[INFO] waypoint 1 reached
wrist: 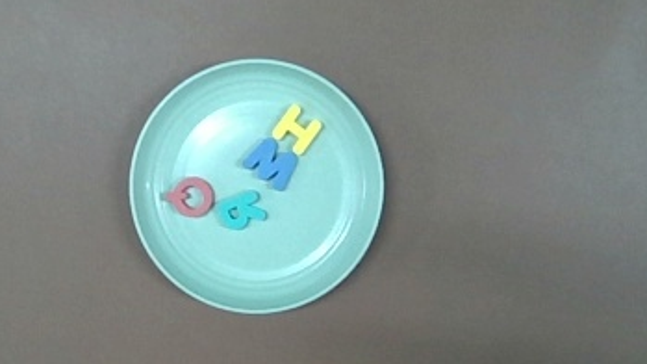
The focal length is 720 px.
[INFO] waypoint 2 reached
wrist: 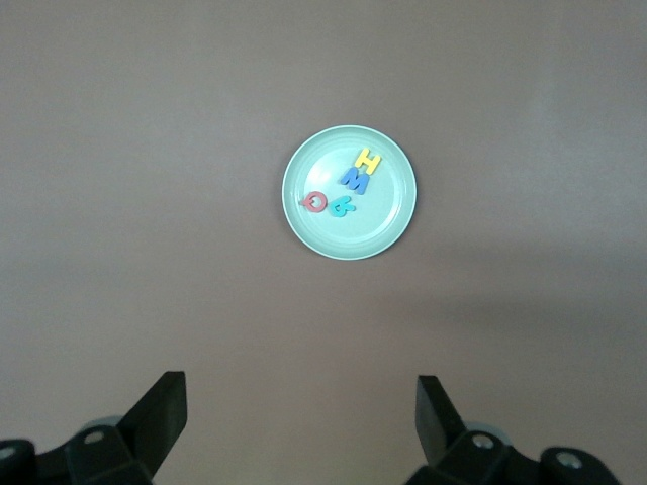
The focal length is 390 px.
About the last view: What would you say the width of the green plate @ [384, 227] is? About 202 millimeters.
